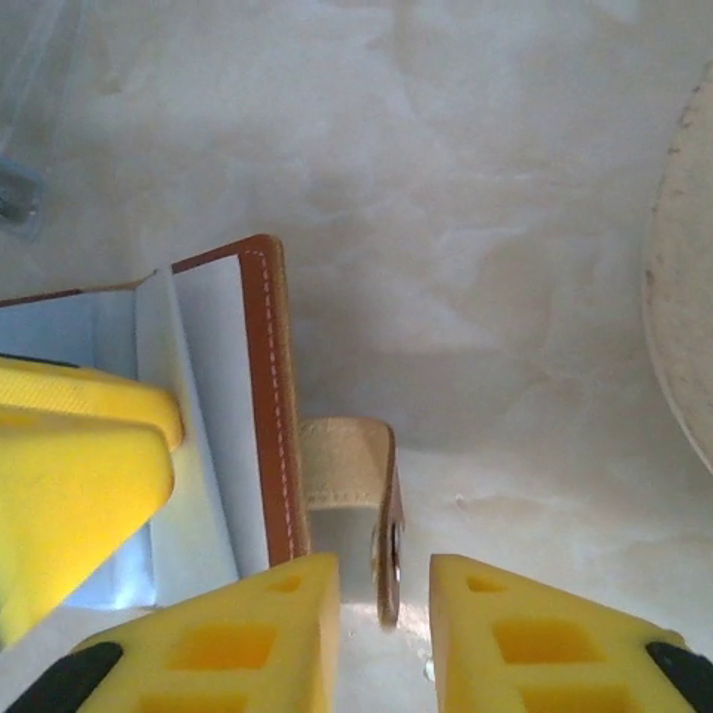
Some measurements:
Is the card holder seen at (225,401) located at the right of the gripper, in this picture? no
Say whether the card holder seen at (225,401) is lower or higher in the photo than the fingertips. The card holder seen at (225,401) is higher in the photo.
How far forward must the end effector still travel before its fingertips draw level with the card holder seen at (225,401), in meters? That'd be 0.05 m.
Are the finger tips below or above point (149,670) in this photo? The finger tips appear above point (149,670) in the photo.
